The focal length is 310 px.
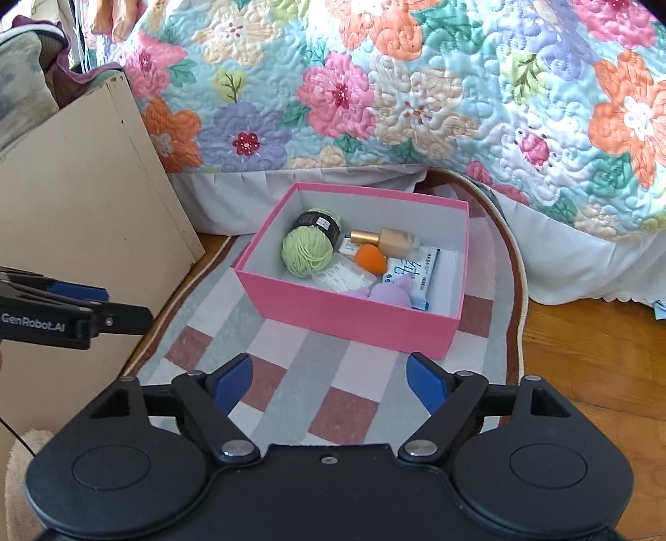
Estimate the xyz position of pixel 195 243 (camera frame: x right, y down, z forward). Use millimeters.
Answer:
(-255, -86, 549)

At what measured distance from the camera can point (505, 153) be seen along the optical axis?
312 millimetres

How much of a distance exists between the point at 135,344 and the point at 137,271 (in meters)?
0.127

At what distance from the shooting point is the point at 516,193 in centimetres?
34.3

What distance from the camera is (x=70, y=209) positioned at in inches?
11.64

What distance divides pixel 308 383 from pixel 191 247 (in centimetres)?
34.4

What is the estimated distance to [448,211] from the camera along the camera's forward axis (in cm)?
42.5

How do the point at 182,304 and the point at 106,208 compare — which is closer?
the point at 106,208

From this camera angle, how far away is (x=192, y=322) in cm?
47.3

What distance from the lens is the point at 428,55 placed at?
0.261 meters

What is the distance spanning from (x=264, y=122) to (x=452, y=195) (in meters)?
0.335

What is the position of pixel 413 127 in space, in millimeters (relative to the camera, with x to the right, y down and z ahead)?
(114, -218, 369)

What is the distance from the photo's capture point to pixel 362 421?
0.350m

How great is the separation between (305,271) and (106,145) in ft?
1.181

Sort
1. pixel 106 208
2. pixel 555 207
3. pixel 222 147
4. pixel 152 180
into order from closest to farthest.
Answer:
pixel 555 207
pixel 106 208
pixel 152 180
pixel 222 147

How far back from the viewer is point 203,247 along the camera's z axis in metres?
0.575

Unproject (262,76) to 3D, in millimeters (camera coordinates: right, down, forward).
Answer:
(-107, -341, 408)

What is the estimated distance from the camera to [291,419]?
1.186ft

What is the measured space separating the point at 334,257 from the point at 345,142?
191 millimetres

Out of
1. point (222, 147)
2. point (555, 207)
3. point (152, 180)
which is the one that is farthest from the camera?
point (222, 147)

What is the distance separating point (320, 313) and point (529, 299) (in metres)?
0.334

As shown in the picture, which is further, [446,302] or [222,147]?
[222,147]
